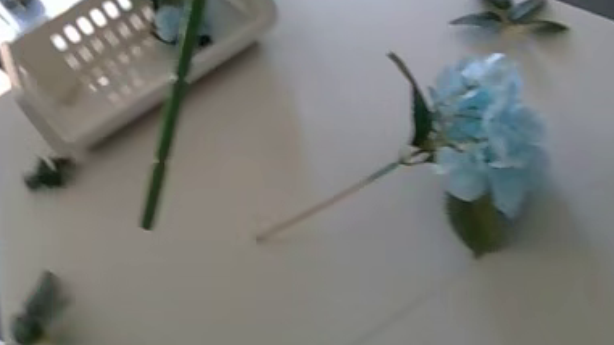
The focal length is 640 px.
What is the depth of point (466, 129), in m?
0.529
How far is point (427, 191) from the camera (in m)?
0.593
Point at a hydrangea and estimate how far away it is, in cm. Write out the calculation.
Location: (482, 129)
Opposite edges: (480, 60), (496, 208)
Size in the image = √((496 − 480)² + (208 − 60)²) = 149 px
Physical size ≈ 13.0 cm
Depth = focal length × physical size / size in the image = 640 × 13.0 / 149 = 55.8 cm
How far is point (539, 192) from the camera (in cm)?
54.3
